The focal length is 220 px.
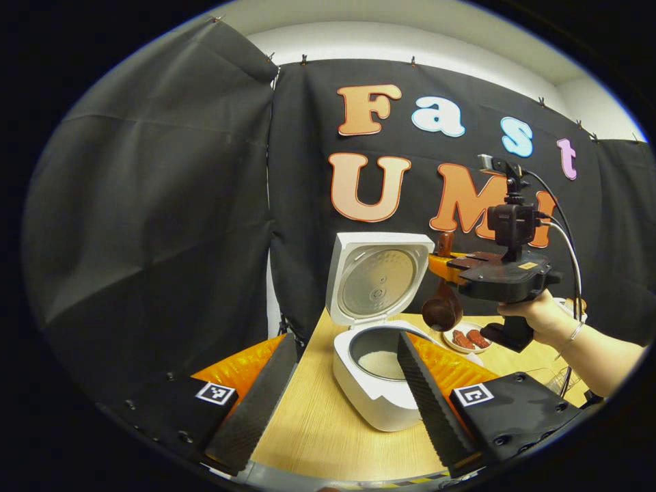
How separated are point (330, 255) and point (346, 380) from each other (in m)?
0.657

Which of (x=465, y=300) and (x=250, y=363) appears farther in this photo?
(x=465, y=300)

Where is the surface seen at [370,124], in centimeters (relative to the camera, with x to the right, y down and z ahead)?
(16.0, -56.7, 75.7)

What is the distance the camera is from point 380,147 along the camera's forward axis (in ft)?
2.544

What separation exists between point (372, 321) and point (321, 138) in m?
0.814

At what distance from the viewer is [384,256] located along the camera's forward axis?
0.425m

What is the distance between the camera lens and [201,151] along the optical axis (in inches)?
20.28

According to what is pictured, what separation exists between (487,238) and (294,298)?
3.195ft

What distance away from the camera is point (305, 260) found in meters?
1.021

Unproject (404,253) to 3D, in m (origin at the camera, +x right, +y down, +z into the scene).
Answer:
(0.160, 0.019, 0.441)

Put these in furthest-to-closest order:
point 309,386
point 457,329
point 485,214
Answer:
point 485,214 > point 457,329 > point 309,386

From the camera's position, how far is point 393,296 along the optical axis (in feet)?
1.635

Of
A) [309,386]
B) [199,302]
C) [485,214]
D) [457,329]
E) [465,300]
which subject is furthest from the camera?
[465,300]

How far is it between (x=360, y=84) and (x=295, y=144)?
44.2 centimetres

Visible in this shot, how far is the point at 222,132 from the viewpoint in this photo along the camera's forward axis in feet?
1.885

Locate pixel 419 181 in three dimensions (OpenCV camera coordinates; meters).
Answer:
(0.354, -0.292, 0.772)

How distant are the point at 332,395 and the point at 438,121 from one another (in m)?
1.123

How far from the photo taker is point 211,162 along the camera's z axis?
22.42 inches

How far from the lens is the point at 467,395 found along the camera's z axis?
54 millimetres

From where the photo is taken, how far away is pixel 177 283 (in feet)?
1.637

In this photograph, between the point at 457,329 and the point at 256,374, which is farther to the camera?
the point at 457,329

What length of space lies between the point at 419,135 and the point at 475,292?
80.5 centimetres
